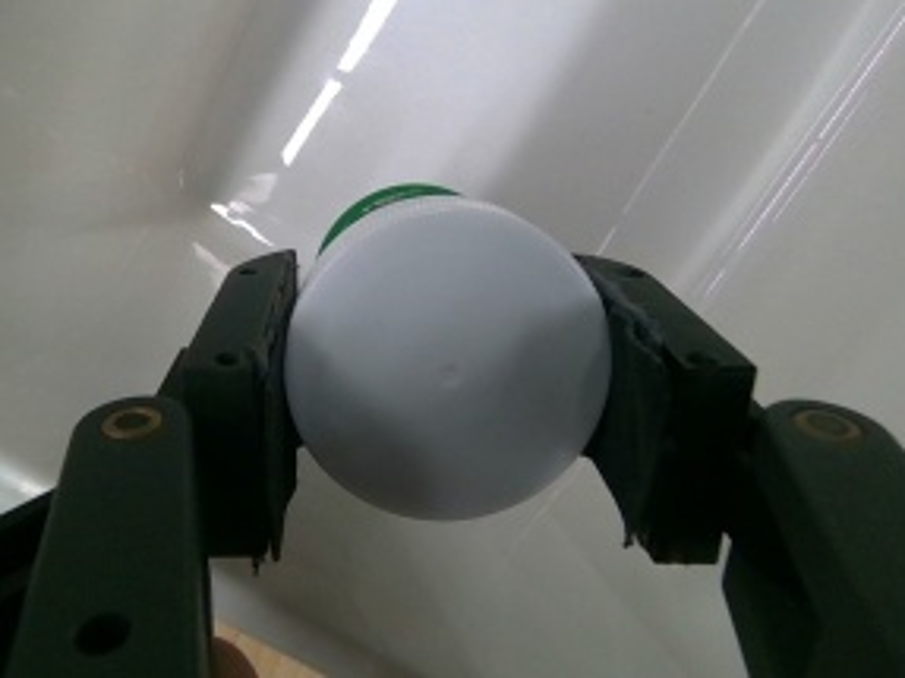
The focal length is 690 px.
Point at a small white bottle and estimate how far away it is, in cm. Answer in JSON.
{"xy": [452, 351], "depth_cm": 8.6}
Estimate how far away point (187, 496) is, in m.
0.062
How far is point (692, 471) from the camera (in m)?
0.076
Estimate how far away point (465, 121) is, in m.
0.188
